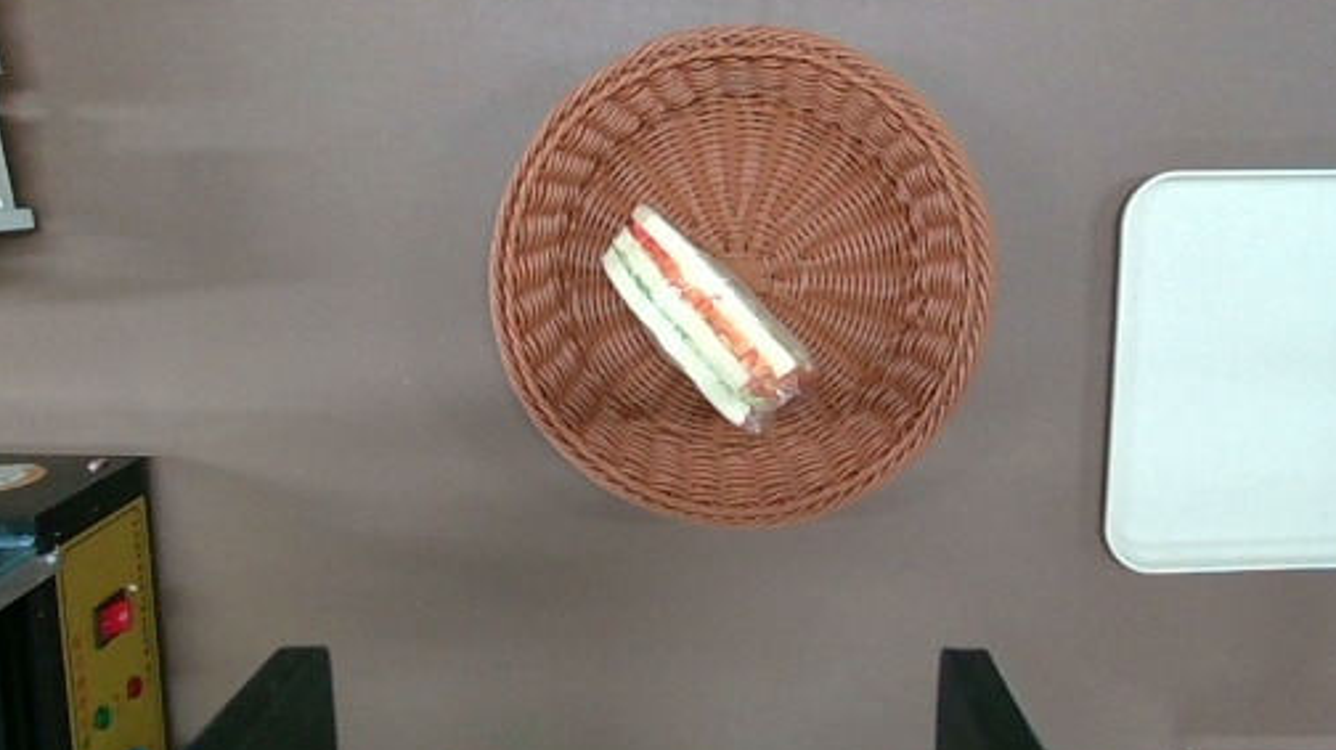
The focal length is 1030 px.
Would it be wrong to call the sandwich the larger one compared with the basket @ (899, 372)?
yes
Suppose a life-size photo of the sandwich is scaled to the real-world size of the basket @ (899, 372). Does it get enlarged?
yes
Pulling the basket @ (899, 372) toward the side edge of the photo it's farthest from: left or right?
left
